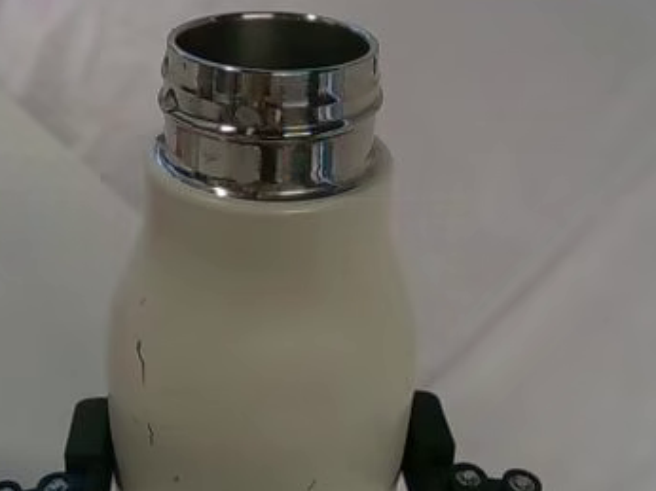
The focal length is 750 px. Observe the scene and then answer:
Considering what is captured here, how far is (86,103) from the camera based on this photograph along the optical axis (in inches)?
25.01

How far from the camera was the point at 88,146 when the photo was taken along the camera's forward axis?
643mm

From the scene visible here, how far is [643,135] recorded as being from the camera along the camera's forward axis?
1.513 ft

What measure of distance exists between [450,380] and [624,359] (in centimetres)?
11.1

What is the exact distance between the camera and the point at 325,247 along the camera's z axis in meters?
0.135

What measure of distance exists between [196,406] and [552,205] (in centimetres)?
38.7

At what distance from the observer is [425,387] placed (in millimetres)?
547

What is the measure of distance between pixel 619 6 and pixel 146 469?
0.413 meters

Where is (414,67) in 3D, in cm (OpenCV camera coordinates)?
(5.8, -12.1, 50.9)

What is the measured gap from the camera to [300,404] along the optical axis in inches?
5.66

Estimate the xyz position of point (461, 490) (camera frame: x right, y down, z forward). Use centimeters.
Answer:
(2.6, 4.9, 15.9)

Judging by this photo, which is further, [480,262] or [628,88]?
[480,262]

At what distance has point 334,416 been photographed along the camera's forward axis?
14.7cm

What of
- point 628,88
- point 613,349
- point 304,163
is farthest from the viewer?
point 613,349

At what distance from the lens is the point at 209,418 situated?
14.3cm

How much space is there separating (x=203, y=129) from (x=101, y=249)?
388 millimetres

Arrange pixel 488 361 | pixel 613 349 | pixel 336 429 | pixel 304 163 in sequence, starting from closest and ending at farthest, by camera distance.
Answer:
pixel 304 163, pixel 336 429, pixel 613 349, pixel 488 361

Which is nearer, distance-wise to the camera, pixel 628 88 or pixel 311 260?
pixel 311 260

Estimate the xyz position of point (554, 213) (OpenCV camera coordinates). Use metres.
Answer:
(0.140, -0.021, 0.489)

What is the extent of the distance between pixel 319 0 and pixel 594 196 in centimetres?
22.7

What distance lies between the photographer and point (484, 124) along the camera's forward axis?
1.633 ft

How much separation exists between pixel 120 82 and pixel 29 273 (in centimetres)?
24.2

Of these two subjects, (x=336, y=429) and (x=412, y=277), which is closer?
(x=336, y=429)
